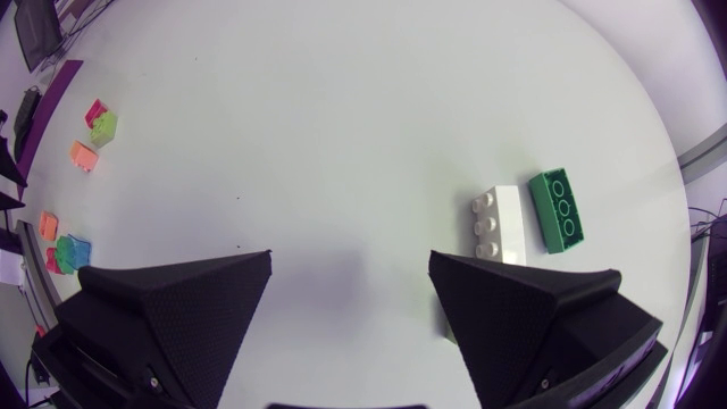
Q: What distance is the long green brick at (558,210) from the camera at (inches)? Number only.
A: 6.0
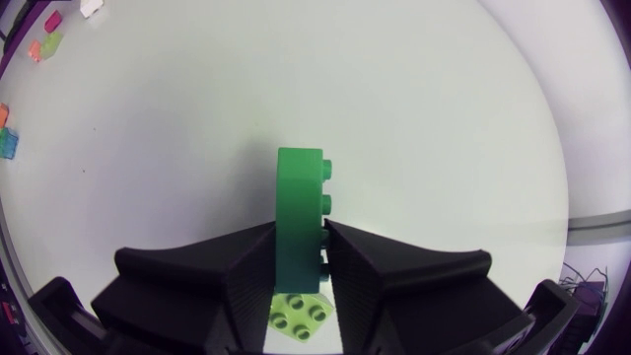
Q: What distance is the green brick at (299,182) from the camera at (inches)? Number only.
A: 3.9
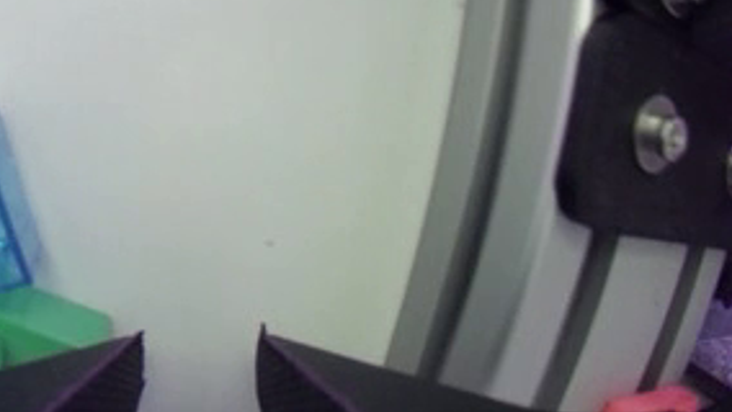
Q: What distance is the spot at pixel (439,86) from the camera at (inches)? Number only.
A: 5.2
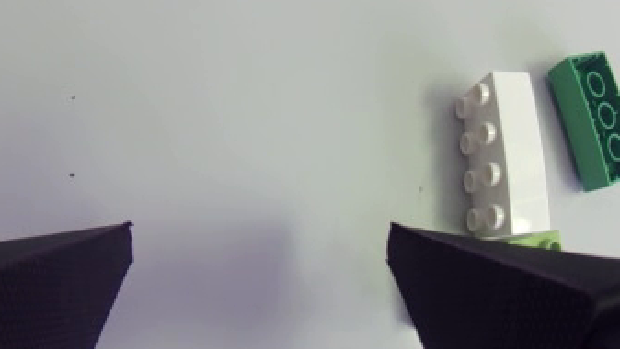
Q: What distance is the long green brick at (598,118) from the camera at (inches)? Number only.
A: 6.5
